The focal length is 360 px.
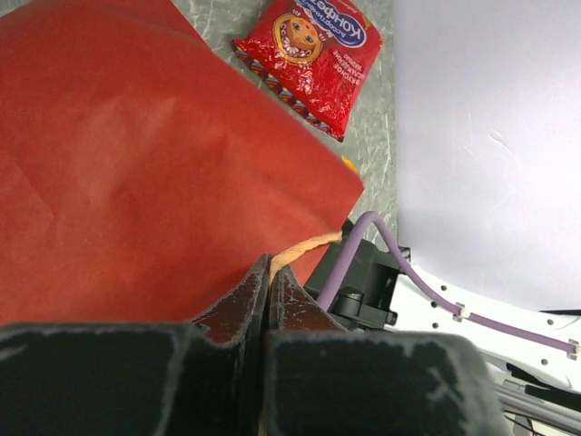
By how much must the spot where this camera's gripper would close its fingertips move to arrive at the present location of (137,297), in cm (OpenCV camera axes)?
(-7.0, 1.6, 1.2)

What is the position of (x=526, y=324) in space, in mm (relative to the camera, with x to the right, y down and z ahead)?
(197, 87, 292)

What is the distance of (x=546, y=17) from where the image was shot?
629 mm

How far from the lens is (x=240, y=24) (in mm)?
480

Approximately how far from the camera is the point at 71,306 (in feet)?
0.507

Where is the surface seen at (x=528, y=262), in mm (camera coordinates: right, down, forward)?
(490, 85, 720)

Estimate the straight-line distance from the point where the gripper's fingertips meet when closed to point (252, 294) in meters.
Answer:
0.051

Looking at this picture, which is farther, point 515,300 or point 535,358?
point 515,300

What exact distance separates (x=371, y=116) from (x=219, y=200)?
0.626m

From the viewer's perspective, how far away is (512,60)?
67.1cm

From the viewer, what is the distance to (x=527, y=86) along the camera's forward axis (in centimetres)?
66.2

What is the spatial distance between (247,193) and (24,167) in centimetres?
10.5

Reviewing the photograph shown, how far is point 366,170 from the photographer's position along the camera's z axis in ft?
2.392

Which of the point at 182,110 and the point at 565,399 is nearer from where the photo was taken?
the point at 182,110

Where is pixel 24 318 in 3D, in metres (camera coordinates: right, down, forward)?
(-0.113, 0.042, 0.149)

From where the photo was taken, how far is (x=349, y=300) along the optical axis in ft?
1.010

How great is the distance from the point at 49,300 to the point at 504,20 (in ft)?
2.756

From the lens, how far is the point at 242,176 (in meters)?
0.182

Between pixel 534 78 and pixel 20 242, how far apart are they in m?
0.808

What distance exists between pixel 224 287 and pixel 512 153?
73.3 centimetres

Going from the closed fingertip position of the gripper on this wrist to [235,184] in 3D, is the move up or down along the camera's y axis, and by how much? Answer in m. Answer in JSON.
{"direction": "up", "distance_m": 0.037}

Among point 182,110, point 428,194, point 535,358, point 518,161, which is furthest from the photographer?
point 428,194

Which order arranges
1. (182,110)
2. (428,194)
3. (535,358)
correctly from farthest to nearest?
(428,194)
(535,358)
(182,110)

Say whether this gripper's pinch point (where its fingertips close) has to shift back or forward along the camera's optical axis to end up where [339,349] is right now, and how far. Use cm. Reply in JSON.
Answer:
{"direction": "back", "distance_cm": 11.6}

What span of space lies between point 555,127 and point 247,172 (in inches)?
27.77

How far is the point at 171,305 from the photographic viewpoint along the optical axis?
0.533 ft

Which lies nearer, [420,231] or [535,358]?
[535,358]
